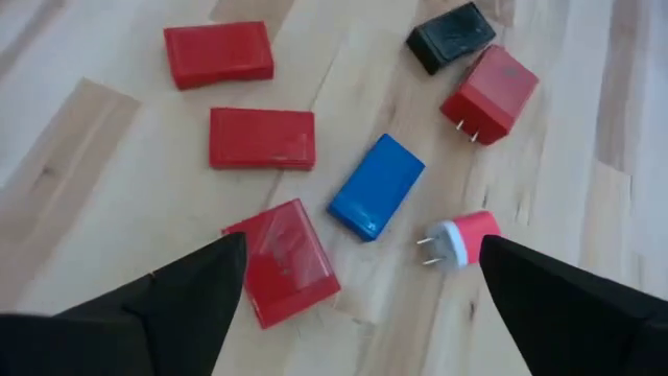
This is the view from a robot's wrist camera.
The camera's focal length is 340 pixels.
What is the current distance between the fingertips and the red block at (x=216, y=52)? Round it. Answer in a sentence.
The gap between the jaw tips and the red block at (x=216, y=52) is about 7 inches.

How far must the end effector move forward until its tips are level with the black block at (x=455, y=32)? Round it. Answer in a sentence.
The along-axis distance from the fingertips to the black block at (x=455, y=32) works out to 7 inches.

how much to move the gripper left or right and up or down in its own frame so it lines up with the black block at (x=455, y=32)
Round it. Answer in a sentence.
In the end effector's frame, pointing the fingers straight at the black block at (x=455, y=32) calls for a shift of 3 inches right and 3 inches up.

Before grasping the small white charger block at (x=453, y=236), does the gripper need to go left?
Nope

